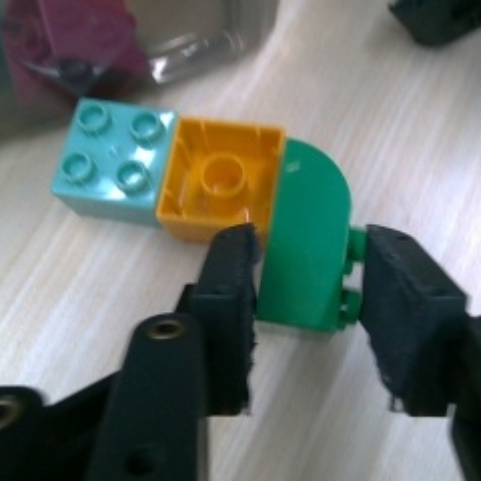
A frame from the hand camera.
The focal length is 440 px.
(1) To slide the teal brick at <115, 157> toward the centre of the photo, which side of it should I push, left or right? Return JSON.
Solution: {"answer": "left"}
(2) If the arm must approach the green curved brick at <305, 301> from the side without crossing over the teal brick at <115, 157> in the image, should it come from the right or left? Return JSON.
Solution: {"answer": "right"}
